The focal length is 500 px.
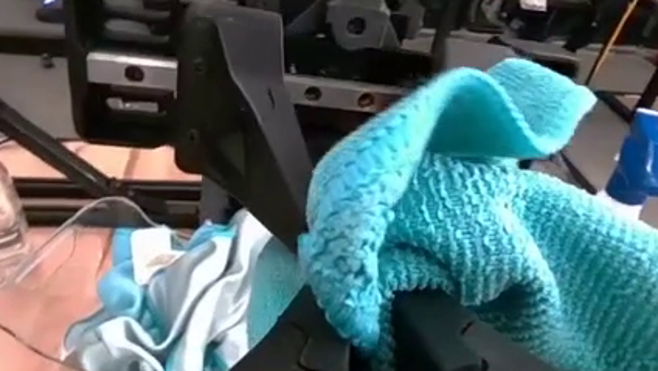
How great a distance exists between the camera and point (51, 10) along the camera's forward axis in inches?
36.20

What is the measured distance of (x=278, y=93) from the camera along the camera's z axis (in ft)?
0.464

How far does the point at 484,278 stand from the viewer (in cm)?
9.3

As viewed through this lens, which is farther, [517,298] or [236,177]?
[236,177]

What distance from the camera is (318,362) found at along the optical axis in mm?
61

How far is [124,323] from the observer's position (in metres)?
0.396

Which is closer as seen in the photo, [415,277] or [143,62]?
[415,277]

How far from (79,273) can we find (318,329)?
56.0cm

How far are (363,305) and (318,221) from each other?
0.65 inches

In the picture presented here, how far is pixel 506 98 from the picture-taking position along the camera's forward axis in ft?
0.307

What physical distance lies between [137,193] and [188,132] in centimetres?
52.0

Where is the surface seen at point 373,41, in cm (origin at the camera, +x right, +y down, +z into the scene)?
(1.6, -5.3, 18.6)

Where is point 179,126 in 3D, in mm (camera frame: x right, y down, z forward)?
(-50, -20, 167)

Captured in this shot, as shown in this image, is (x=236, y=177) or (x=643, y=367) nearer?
(x=643, y=367)

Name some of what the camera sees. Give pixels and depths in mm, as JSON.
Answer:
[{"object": "towel", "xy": [353, 284], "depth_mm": 80}]

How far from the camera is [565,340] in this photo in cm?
10.0

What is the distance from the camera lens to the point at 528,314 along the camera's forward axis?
0.098m

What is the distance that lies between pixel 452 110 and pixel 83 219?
0.615 meters
